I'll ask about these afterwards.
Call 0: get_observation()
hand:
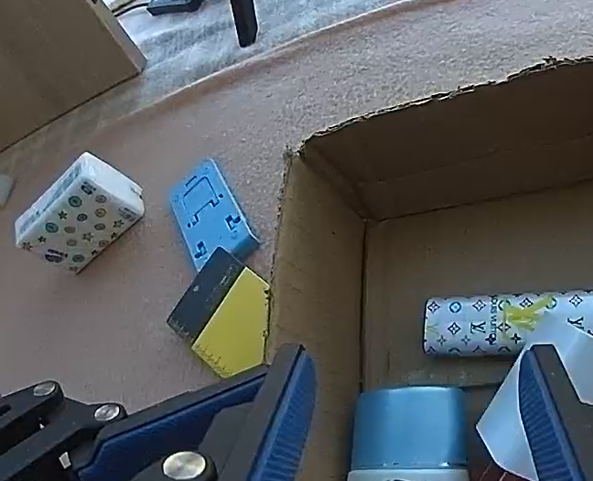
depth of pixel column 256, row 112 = 13.3 in
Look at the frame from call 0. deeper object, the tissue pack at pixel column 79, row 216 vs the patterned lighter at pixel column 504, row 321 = The tissue pack
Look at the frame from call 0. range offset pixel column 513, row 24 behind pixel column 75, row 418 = 5.3 in
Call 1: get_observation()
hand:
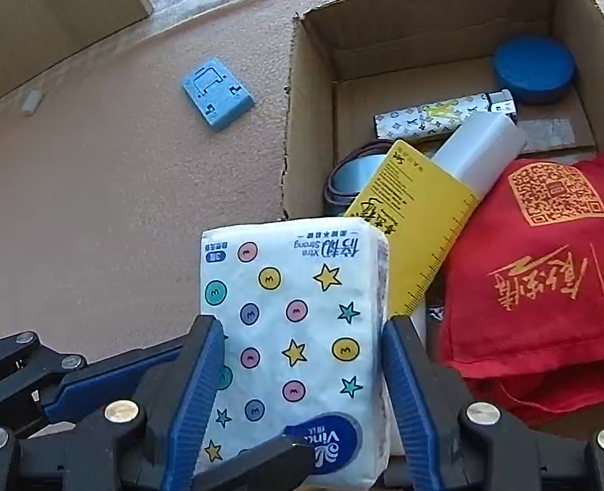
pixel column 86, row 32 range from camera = 17.4 in
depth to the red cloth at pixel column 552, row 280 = 5.8 in
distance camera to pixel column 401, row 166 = 7.2 in
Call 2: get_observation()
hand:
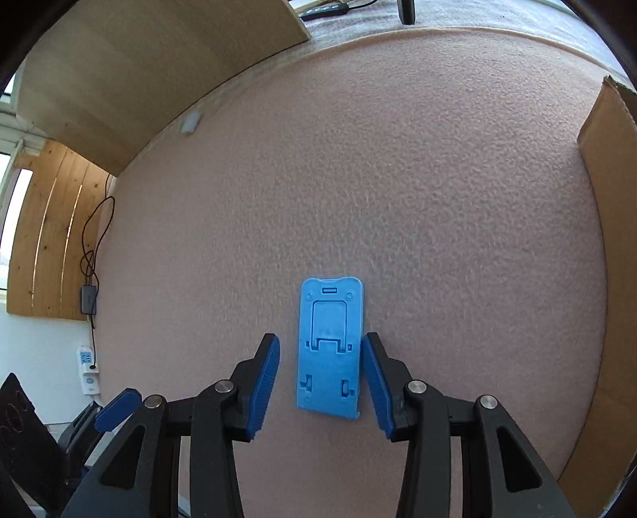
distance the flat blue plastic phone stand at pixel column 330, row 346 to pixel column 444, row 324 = 2.5 in
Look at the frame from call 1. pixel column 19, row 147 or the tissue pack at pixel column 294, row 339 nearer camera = The tissue pack at pixel column 294, row 339
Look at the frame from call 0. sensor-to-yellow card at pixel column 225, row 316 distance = 10.7 in
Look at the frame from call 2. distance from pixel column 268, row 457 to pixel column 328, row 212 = 7.4 in
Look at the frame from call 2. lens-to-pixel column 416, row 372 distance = 4.6 in
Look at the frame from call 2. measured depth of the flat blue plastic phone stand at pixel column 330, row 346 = 5.2 in
